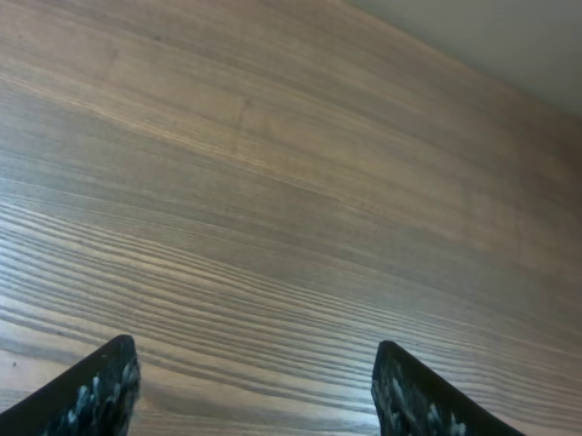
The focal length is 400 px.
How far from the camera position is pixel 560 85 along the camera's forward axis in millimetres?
820

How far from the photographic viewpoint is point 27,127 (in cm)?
37.2

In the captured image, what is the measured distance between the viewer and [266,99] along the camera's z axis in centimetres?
52.0

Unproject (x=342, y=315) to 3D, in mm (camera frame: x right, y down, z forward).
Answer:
(58, 112, 456)

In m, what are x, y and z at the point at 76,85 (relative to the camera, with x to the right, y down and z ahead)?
(-0.234, -0.145, 0.410)

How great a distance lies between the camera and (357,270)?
48.7 cm

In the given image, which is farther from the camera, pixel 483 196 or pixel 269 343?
pixel 483 196

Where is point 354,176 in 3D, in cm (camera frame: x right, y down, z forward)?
(8.5, -5.7, 54.1)

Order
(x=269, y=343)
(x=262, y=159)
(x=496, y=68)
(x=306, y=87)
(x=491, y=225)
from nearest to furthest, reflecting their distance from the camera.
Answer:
(x=269, y=343)
(x=262, y=159)
(x=306, y=87)
(x=491, y=225)
(x=496, y=68)

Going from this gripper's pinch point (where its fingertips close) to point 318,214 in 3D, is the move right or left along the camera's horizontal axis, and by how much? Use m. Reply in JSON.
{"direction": "right", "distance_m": 0.041}

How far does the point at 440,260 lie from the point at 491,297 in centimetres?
9.5

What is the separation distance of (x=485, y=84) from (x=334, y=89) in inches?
14.32

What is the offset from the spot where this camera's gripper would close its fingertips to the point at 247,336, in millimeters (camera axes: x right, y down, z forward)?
(-36, 87, 304)

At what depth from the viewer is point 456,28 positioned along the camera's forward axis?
0.723 metres

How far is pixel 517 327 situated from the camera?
573 mm

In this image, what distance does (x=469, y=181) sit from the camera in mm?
646

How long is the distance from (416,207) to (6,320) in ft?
1.640

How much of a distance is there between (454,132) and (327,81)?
0.240 metres

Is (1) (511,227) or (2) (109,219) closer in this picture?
(2) (109,219)

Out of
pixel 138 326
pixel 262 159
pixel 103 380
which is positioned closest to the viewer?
pixel 103 380

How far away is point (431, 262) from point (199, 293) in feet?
1.052

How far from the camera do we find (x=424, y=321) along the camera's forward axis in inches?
19.89

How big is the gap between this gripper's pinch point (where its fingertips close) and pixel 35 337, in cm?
31.2

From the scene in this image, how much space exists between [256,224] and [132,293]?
15.3 cm

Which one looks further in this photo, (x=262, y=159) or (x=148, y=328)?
(x=262, y=159)

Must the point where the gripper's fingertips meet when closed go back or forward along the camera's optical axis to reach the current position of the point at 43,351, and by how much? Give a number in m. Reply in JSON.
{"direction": "forward", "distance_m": 0.221}

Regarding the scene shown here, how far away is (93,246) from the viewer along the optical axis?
36.2cm
